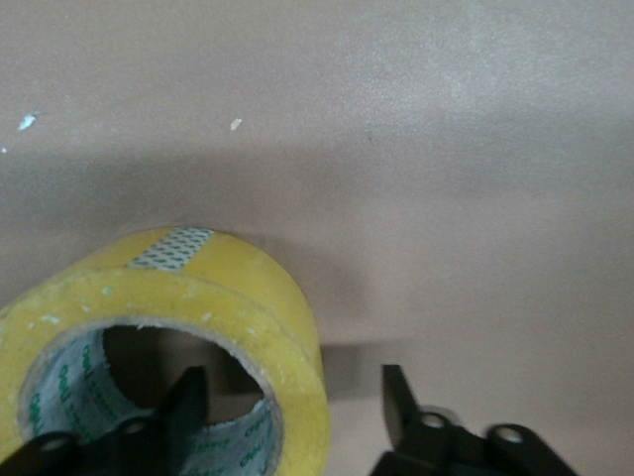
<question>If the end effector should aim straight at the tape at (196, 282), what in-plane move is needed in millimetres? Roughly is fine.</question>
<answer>left: 23, up: 55</answer>
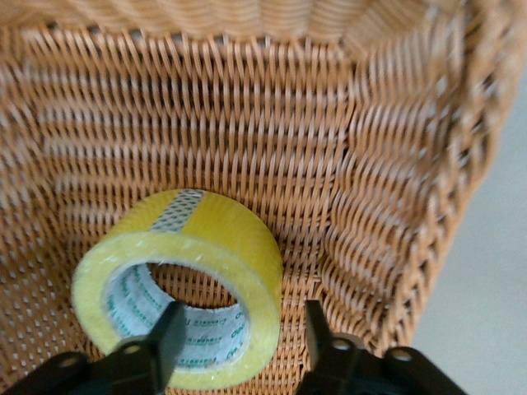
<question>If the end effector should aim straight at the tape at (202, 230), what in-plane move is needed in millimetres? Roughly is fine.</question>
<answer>left: 19, up: 46</answer>
